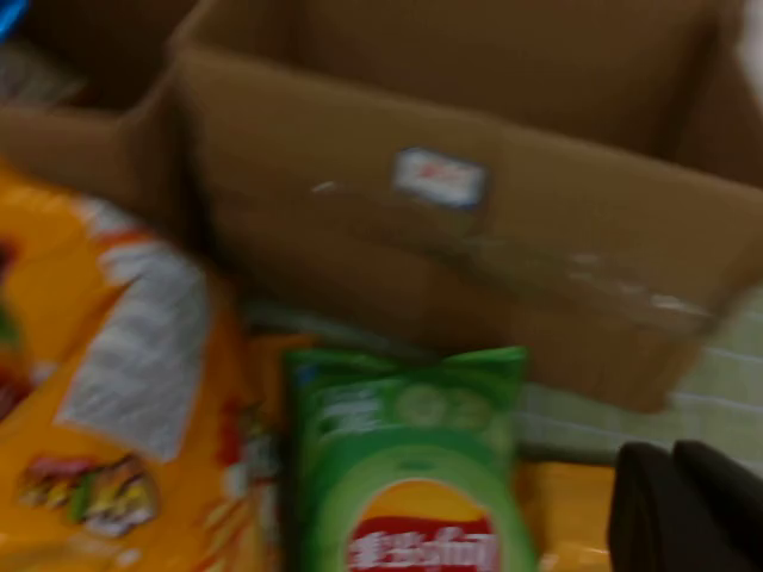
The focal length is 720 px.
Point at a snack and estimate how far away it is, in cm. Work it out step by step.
Pixel: (407, 449)
Edge pixels: (298, 461), (513, 460)
Size in pixels = √((513 − 298)² + (461 − 460)²) = 215 px
Real size ≈ 10.6 cm
Depth = focal length × real size / size in pixels = 720 × 10.6 / 215 = 35.5 cm
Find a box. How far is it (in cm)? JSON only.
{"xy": [441, 173], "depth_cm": 32.0}
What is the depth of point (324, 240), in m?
0.392
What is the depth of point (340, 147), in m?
0.327
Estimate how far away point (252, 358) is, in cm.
40.6
